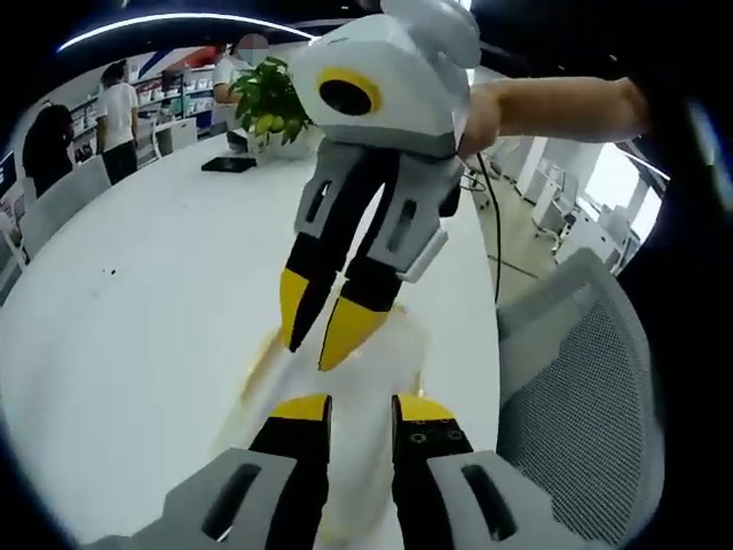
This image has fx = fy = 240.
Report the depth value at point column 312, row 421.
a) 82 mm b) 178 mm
a) 82 mm
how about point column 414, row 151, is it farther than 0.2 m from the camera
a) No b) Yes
a) No
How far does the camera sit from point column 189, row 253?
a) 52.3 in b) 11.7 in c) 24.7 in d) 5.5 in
b) 11.7 in
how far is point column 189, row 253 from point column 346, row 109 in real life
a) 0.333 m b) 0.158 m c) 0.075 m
a) 0.333 m
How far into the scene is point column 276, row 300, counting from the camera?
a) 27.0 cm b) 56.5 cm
a) 27.0 cm
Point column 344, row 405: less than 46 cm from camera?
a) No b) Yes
b) Yes
